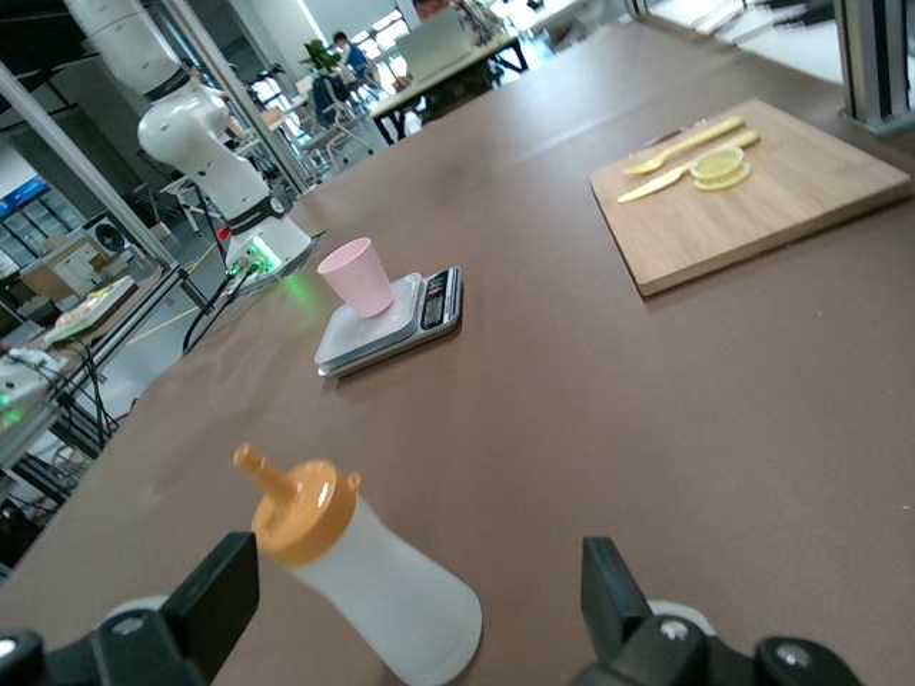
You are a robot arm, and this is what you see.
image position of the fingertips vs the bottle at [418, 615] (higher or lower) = higher
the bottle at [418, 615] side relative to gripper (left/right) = left
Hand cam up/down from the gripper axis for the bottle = down
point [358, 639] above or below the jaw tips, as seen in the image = below
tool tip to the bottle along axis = 0.15 m
